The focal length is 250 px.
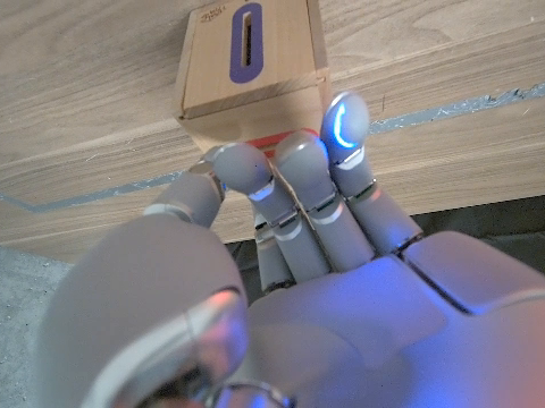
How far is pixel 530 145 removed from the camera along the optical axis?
0.29 metres

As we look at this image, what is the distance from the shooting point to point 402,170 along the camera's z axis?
12.39 inches

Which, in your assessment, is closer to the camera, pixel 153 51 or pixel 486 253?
pixel 486 253

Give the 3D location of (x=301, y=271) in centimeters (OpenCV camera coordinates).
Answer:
(1.2, 2.5, 10.2)

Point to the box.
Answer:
[256, 68]

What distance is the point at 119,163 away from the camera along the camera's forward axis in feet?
0.92

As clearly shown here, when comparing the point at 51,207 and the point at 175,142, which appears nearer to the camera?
the point at 175,142

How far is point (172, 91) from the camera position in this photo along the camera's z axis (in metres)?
0.21

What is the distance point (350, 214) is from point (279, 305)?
4.2cm

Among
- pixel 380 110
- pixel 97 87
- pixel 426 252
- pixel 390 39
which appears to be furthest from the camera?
pixel 380 110

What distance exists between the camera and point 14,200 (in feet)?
1.04

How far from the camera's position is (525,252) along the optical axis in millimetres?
428

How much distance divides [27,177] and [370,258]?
35.9 centimetres

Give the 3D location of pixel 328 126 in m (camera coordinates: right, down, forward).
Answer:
(0.019, -0.023, 0.082)

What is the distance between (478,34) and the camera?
0.18 m

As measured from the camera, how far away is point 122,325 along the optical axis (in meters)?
0.04

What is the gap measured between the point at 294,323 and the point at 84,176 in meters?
0.31

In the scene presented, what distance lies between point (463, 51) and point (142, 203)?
36.9 centimetres
